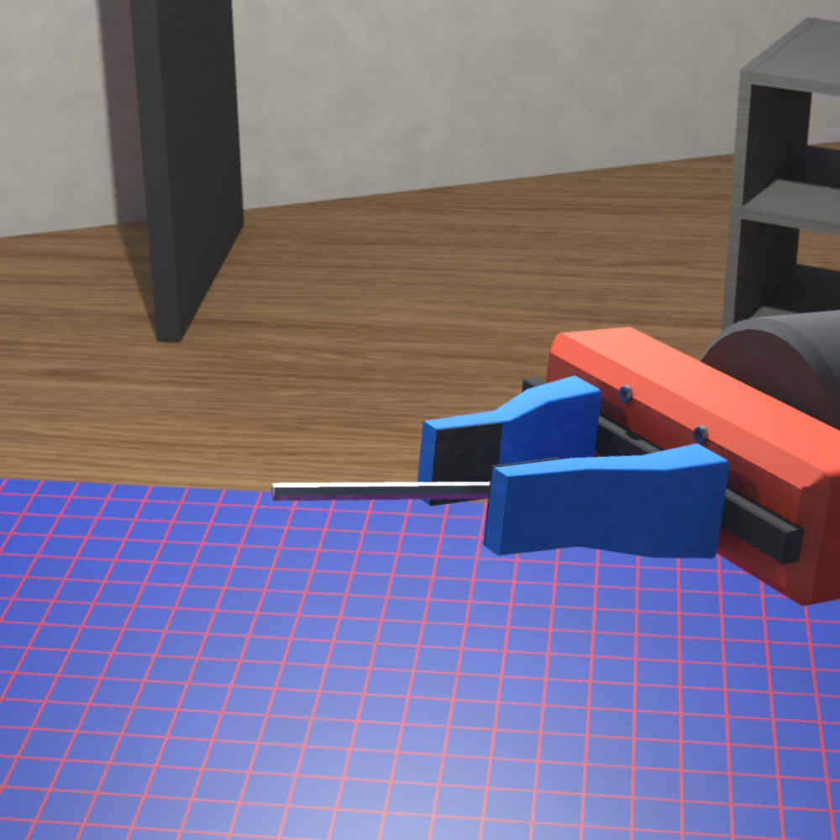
Estimate the camera's range to the point at x=601, y=516.
A) 119.8 cm
B) 75.6 cm
C) 47.8 cm
-> C
How much is the distance from the point at x=742, y=529 to the point at x=537, y=545?
A) 8.8 cm
B) 24.6 cm
C) 14.7 cm
D) 5.3 cm
-> D
What is the distance between the point at x=612, y=375 and the point at x=601, y=516, measured point to point?
A) 12.1 cm
B) 6.7 cm
-> B
the depth at the point at x=291, y=155?
A) 337.1 cm
B) 197.5 cm
-> A
Would you say the point at x=742, y=529 is behind the point at x=290, y=820, depth-wise, from the camera's view?
A) Yes
B) No
-> B
Could you estimate how far the point at x=612, y=375 is from the camera?
A) 53.3 cm
B) 26.6 cm
-> A
Give me the depth of the point at x=63, y=752.
A) 162.1 cm
B) 80.6 cm
C) 656.1 cm
D) 326.1 cm
-> B
